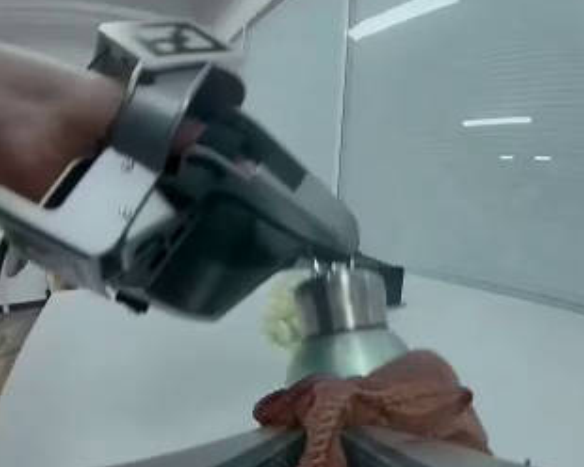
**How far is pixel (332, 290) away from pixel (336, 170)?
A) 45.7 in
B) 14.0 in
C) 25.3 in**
A

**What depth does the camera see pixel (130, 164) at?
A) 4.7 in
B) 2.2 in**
A

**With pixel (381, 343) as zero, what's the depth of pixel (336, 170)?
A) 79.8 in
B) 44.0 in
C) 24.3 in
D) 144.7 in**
B

